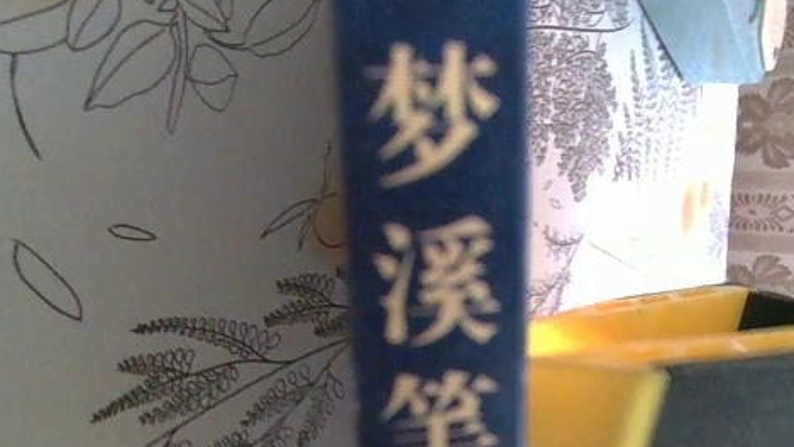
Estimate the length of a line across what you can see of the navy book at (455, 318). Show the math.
Actual size: about 1.2 cm
Opposite edges: (352, 318), (523, 318)
Size in pixels = 523 - 352 = 171 px
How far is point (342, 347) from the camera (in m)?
0.14
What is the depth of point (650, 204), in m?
0.31
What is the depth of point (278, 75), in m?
0.11
